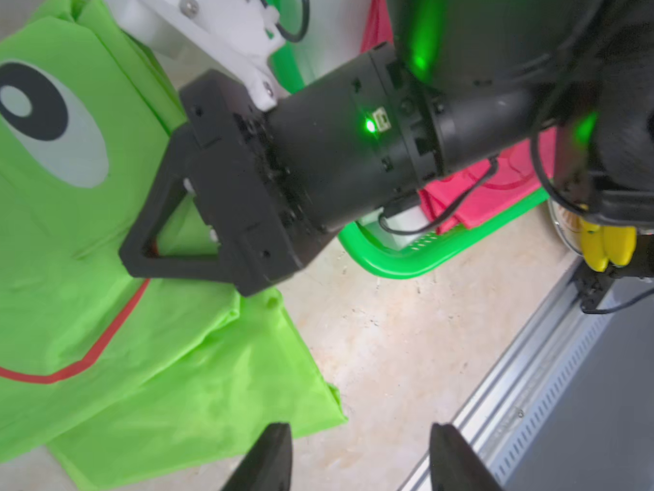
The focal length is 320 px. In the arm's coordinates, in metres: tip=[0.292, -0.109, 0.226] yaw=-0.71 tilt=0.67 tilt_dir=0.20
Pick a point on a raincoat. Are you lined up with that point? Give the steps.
Raincoat: pixel (51, 242)
Spot straight below the gripper: (287, 362)
Offset right in the picture ≈ -0.100 m
Offset up in the picture ≈ 0.055 m
Picture right, in the arm's axes = (cos(yaw), sin(yaw)) = (cos(-0.71), sin(-0.71)) = (0.758, -0.652)
Picture up, in the arm's axes = (-sin(yaw), cos(yaw)) = (0.652, 0.758)
Move = offset right × picture right + offset up × picture up = -0.100 × (0.758, -0.652) + 0.055 × (0.652, 0.758) = (-0.040, 0.107) m
New position = tip + move = (0.292, -0.109) + (-0.040, 0.107) = (0.252, -0.002) m
Distance to move = √((-0.040)² + 0.107²) = 0.114 m
Lined up (within 0.02 m)? 0.114 ≥ 0.02, so no
